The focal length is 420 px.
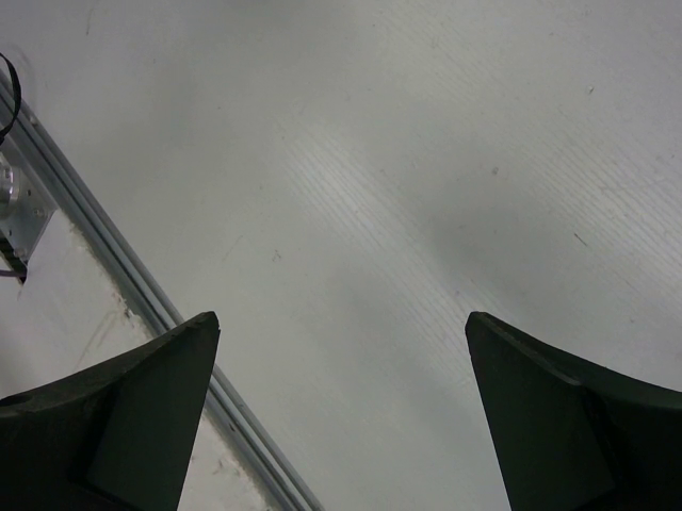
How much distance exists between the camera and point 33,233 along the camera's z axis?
45.2 centimetres

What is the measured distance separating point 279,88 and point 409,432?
0.872 ft

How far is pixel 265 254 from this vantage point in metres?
0.330

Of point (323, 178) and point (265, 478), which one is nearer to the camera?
point (323, 178)

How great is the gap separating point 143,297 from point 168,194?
4.08 inches

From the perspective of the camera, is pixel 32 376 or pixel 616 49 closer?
pixel 616 49

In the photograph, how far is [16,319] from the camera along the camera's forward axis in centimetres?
48.7

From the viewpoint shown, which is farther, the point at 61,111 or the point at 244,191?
the point at 61,111

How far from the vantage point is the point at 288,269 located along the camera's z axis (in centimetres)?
32.2

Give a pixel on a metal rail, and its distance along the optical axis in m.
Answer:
[101,247], 0.414 m

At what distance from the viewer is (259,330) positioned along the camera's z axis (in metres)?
0.339

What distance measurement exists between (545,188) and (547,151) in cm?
2.1

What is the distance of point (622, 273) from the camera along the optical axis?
22.9 centimetres

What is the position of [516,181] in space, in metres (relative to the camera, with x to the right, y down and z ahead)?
(0.101, -0.046, 0.248)

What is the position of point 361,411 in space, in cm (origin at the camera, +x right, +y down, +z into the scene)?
(1.1, 11.2, 30.5)

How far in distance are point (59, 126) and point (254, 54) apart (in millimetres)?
251

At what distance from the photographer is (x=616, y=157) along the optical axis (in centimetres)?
22.5

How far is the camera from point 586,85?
0.748 ft
